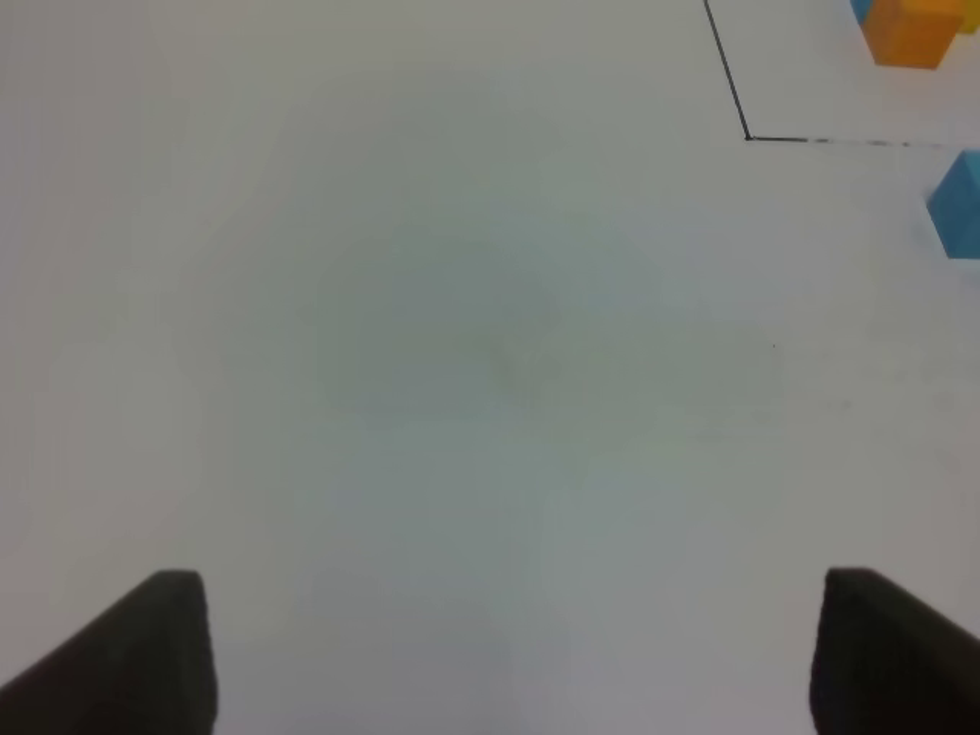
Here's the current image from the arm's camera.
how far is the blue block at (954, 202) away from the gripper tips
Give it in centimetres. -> 43.6
